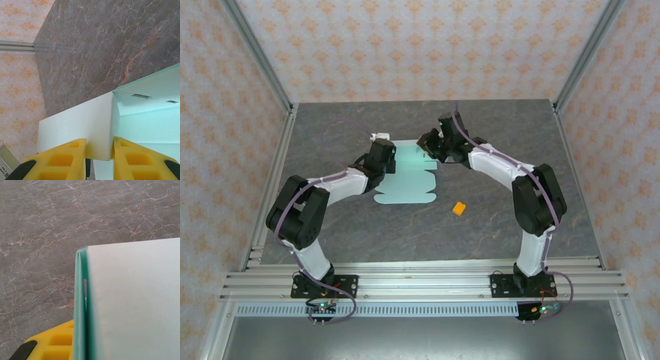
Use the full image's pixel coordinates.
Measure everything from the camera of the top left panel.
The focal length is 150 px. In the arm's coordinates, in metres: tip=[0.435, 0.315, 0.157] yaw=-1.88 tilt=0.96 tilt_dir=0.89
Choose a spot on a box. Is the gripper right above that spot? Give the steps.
Box: at (162, 120)
Going straight down, the gripper lands at: (100, 144)
Gap right in the image ≈ -0.022 m, after correcting for the viewing angle (in raw pixels, the point is right of the landing spot)
Gap up in the image ≈ -0.016 m, after correcting for the viewing angle (in raw pixels, the point is above the landing spot)
Image right, in the arm's axes = (cos(yaw), sin(yaw)) = (cos(-1.88), sin(-1.88)) = (-0.304, -0.953)
Image up, in the arm's axes = (-sin(yaw), cos(yaw)) = (0.953, -0.304)
Move = gap right × image right + gap up × image up = -0.022 × (-0.304, -0.953) + (-0.016) × (0.953, -0.304) = (-0.009, 0.026) m
New position = tip + move = (0.435, 0.315) + (-0.009, 0.026) = (0.426, 0.341) m
Distance to move = √((-0.009)² + 0.026²) = 0.028 m
Lined up (within 0.02 m)? 0.028 ≥ 0.02, so no
